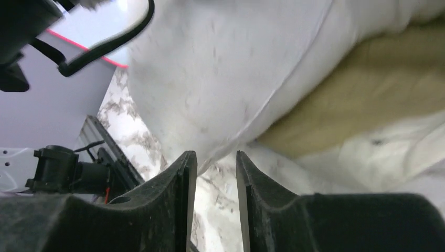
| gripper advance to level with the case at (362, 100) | 5.7 centimeters |
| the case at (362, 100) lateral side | right |
